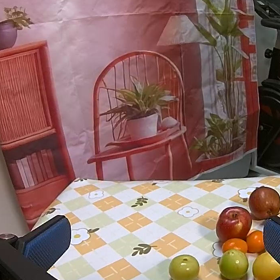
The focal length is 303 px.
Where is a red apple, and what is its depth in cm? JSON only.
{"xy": [233, 222], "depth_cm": 48.6}
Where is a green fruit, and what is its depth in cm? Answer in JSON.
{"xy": [183, 269], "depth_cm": 41.8}
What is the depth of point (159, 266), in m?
0.476
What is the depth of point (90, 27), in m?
0.923
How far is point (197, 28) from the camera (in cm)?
119.6
